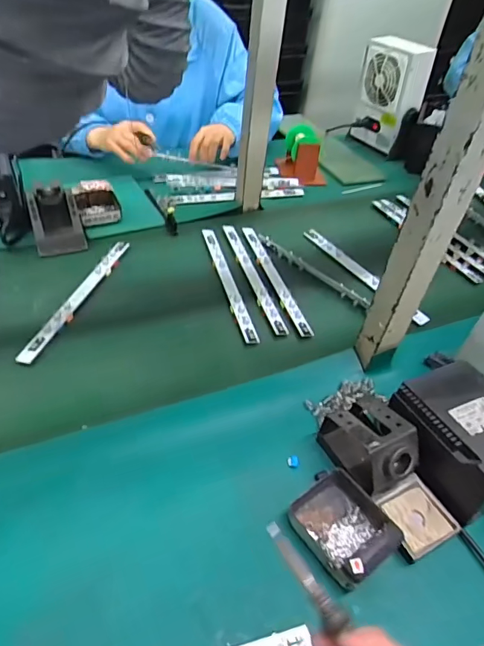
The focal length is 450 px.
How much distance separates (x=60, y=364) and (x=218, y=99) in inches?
31.98

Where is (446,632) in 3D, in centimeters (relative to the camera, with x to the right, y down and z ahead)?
(18.8, 28.4, 41.0)

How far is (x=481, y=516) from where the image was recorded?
0.48 metres

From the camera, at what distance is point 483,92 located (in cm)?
37.4

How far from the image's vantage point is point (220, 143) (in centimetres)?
91.7

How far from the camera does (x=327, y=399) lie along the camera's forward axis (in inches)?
22.58

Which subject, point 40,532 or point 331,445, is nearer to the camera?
point 40,532

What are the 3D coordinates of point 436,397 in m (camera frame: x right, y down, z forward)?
(0.214, 0.082, 0.490)

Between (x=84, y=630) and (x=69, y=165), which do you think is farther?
(x=69, y=165)

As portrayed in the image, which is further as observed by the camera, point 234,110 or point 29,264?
point 234,110

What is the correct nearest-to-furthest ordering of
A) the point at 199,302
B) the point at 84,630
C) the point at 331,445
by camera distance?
1. the point at 84,630
2. the point at 331,445
3. the point at 199,302

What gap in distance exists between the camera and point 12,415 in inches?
20.96

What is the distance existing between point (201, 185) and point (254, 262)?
0.879ft

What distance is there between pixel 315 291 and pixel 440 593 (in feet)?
1.50

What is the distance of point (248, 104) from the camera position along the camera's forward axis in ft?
2.55

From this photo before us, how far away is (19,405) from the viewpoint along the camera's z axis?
0.54 meters

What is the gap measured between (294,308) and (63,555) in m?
0.44

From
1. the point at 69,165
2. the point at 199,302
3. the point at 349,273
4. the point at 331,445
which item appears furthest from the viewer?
the point at 69,165

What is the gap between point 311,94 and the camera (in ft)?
6.52

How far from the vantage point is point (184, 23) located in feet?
1.80

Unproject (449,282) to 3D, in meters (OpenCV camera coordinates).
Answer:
(0.382, -0.074, 0.821)

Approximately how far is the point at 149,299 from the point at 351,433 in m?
0.38

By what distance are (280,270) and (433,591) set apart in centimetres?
50.4
